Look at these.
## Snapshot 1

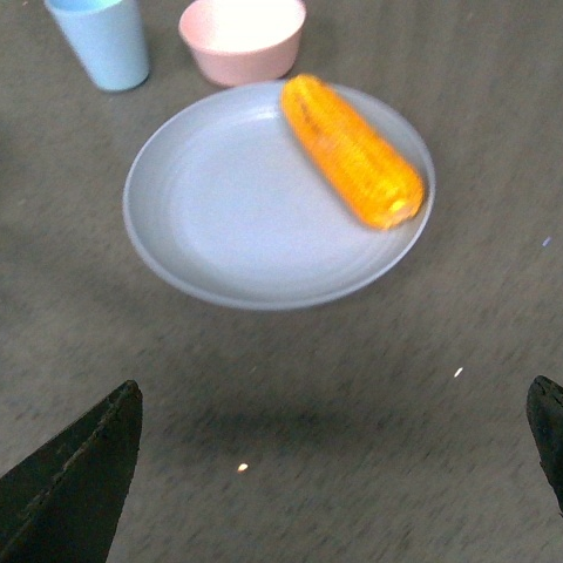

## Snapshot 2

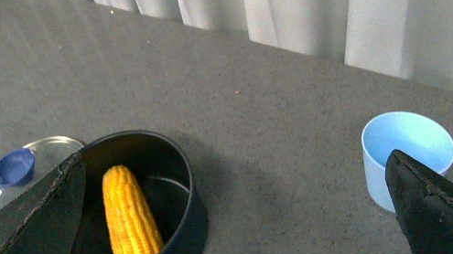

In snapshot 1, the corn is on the right.
